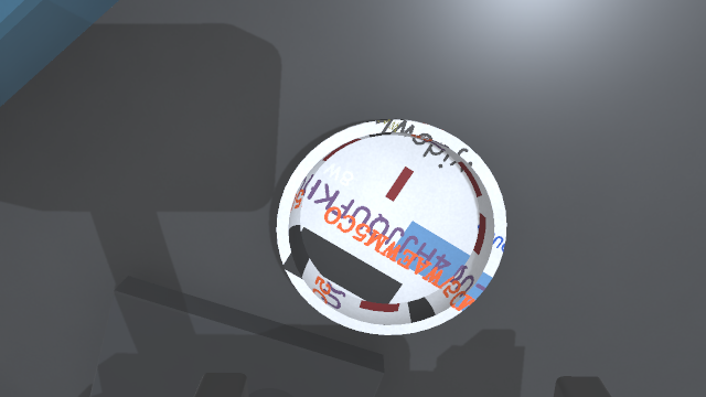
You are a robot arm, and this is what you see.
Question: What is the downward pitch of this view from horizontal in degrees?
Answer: 73

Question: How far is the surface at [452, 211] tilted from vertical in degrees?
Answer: 90

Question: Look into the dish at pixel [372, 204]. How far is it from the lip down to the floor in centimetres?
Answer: 0.8

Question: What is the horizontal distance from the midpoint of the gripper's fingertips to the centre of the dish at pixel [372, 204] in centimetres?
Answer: 3.4

